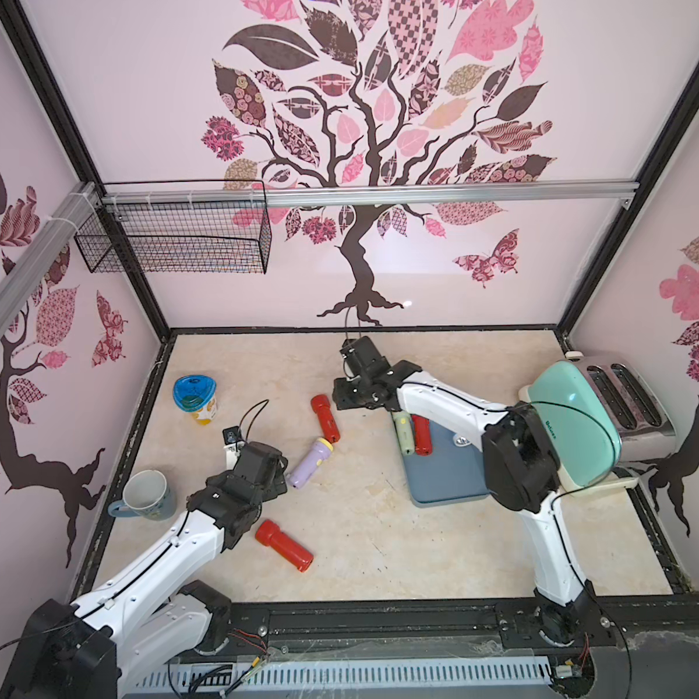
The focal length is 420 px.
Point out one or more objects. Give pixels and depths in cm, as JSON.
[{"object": "blue lidded snack cup", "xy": [194, 394], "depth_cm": 96.1}, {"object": "black wire basket", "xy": [114, 238], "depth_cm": 97.6}]
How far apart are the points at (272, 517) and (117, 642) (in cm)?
46.6
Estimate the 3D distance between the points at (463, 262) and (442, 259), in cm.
6.3
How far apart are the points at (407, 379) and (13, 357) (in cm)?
66.8
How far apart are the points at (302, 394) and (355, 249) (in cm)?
39.9
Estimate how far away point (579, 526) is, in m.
0.881
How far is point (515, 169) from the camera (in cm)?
93.5
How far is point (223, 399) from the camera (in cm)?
108.4
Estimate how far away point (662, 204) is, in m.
0.915
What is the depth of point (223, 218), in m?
0.946
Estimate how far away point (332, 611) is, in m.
0.783
